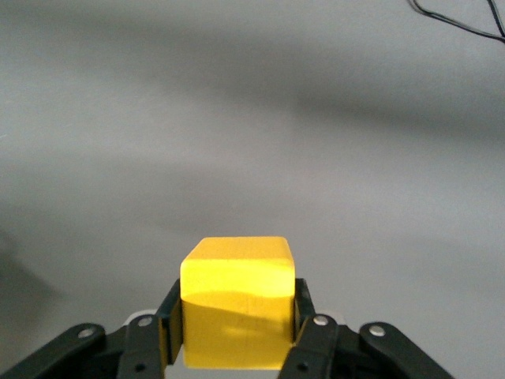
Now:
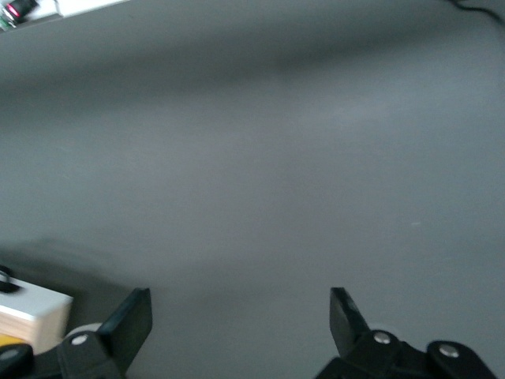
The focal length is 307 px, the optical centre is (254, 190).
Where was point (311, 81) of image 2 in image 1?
[332, 142]
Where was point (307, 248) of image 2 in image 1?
hidden
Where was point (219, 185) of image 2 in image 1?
[184, 220]
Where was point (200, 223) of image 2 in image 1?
[149, 254]
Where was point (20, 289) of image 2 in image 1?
out of view
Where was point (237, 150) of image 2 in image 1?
[217, 189]
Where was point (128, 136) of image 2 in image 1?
[92, 124]
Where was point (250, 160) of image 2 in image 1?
[228, 206]
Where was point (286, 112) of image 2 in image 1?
[289, 167]
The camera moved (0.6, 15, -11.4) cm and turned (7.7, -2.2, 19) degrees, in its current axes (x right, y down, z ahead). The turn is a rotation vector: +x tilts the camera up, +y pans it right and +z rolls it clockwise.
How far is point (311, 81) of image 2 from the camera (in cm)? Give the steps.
In image 1: (332, 142)
Lens distortion: small
Without the rotation = (332, 142) rotated by (-7.7, 2.2, -19) degrees = (330, 158)
Parallax in y = 158 - 81 = 77 px
Pixels from centre = 158 - 190 = -32 px
Depth = (focal length * move down - pixels from centre * move ahead) / parallax = (307 * 15 - (-32) * (-11.4)) / 77 = (4605 - 364.8) / 77 = 4240.2 / 77 = 55.1 cm
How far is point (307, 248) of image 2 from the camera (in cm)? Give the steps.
In image 1: hidden, so can't triangulate
Estimated depth: about 57.3 cm
